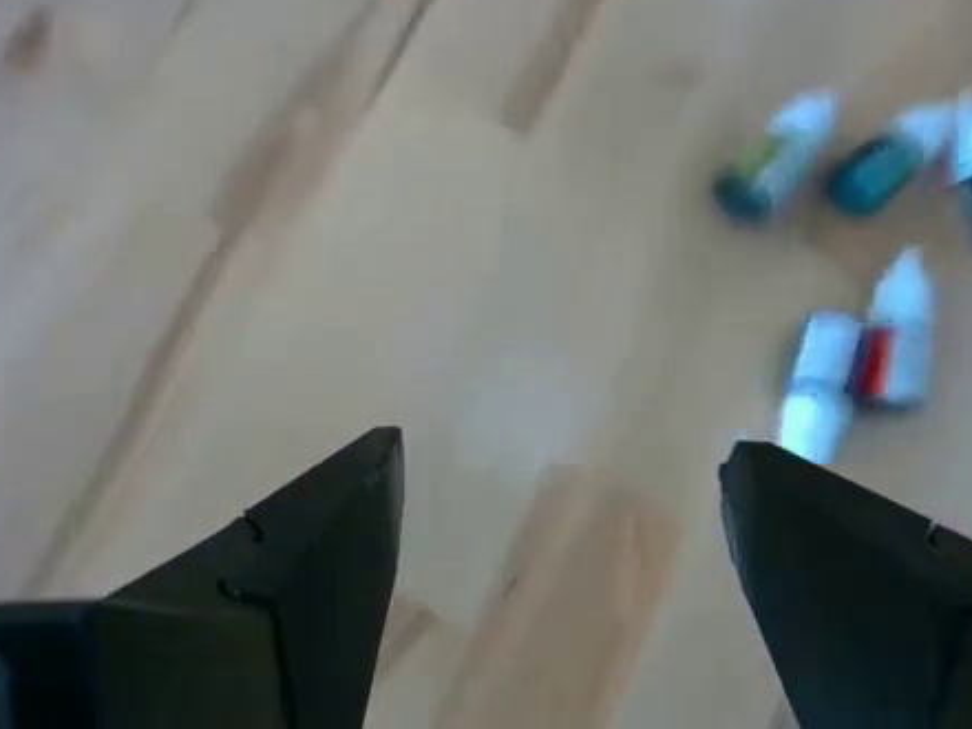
Q: If the small white-capped bottle located at column 893, row 356 swapped spots with whatever lies at the centre of the frame, would the small white-capped bottle located at column 893, row 356 head left or right?
A: left
Q: After spinning the image a full circle, would the small white-capped bottle located at column 893, row 356 lie right or left of centre?
A: right
